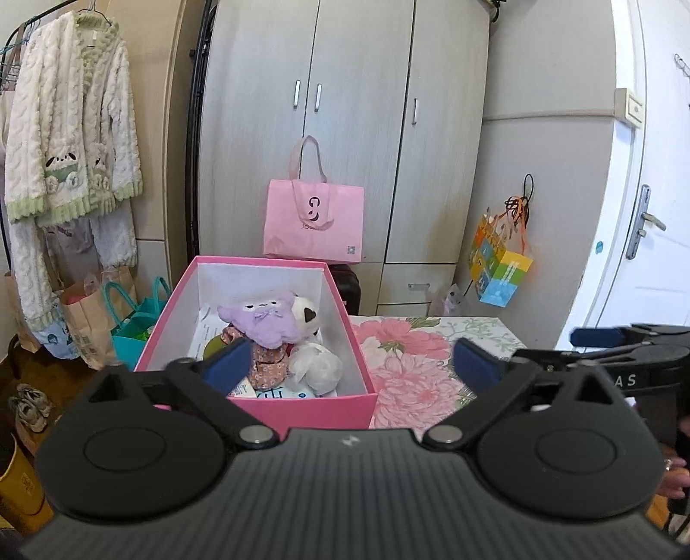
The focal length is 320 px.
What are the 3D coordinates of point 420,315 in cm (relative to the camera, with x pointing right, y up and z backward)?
(31.9, -21.4, -139.4)

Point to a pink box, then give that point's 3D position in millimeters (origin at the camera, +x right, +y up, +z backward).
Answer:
(302, 407), at (-34, -106, -224)

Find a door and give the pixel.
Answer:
(647, 215)

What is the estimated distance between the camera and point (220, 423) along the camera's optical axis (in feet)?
0.205

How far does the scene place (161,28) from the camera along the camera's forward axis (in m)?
0.791

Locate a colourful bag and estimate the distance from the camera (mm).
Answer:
[500,269], 881 mm

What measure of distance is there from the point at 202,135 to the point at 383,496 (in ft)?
3.632

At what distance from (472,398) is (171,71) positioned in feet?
4.308

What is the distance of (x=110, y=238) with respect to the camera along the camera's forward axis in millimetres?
958

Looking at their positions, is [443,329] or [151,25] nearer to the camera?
[443,329]

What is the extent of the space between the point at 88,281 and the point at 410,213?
1.248 metres

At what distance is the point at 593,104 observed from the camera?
23.03 inches

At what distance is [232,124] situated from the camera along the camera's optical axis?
3.056 feet

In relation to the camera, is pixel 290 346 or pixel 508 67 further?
pixel 508 67

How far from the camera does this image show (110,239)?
3.147ft

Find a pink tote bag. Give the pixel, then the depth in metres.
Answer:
[314, 223], 1.005 metres

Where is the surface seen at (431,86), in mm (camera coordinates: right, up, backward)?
(304, 663, -1021)

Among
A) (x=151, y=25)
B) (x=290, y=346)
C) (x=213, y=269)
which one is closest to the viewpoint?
(x=290, y=346)

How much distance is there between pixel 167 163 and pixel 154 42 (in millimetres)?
497

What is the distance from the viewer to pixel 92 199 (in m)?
0.727

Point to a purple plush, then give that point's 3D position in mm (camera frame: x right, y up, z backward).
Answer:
[263,321], at (-94, -61, -347)

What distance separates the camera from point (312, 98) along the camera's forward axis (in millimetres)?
959

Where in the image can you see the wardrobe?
[345, 107]
